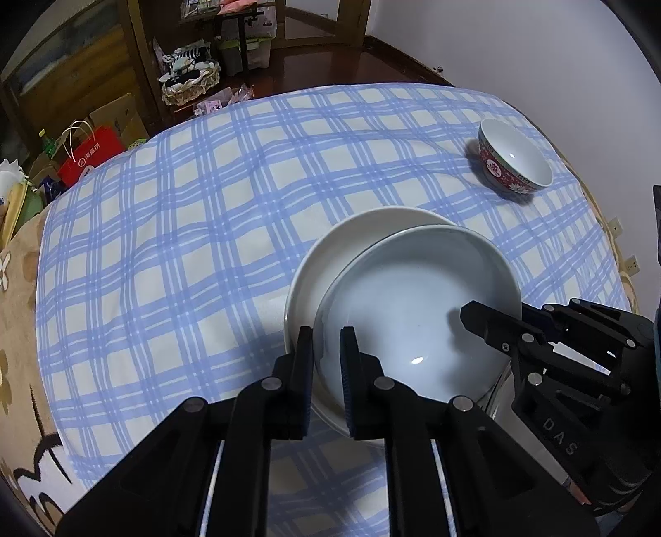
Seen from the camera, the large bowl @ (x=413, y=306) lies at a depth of 0.144 m.
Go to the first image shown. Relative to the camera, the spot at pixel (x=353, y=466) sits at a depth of 0.139 m.
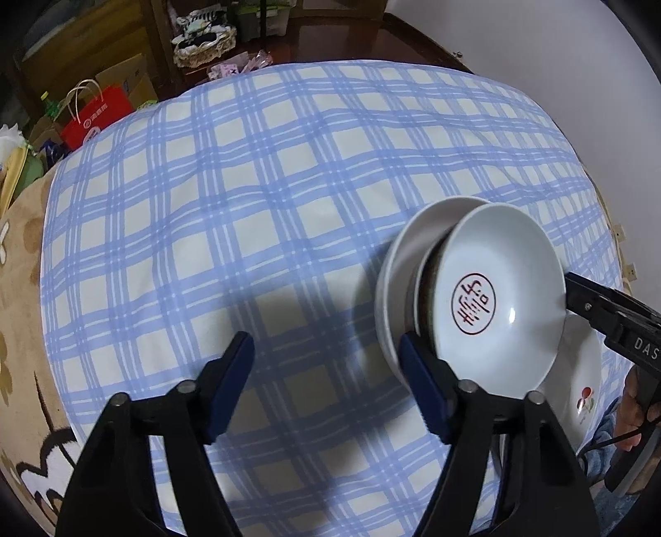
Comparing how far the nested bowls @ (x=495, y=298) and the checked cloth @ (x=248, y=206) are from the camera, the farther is the checked cloth.
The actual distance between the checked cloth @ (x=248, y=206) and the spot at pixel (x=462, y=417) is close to 0.184 m.
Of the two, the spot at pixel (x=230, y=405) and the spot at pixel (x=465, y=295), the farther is the spot at pixel (x=465, y=295).
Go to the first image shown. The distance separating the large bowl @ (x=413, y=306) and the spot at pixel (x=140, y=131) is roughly 1.140 m.
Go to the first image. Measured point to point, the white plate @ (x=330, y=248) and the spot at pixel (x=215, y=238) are 0.113 m apart.
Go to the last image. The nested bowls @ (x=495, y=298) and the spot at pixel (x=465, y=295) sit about 0.028 m from each other.
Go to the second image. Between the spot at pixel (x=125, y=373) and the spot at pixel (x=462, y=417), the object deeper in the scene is the spot at pixel (x=125, y=373).
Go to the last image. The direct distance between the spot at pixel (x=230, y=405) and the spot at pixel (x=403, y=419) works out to 0.127 m.
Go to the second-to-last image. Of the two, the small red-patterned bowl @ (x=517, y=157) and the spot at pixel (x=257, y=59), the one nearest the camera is the small red-patterned bowl @ (x=517, y=157).
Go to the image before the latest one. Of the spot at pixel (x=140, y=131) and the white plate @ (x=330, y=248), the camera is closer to the white plate @ (x=330, y=248).
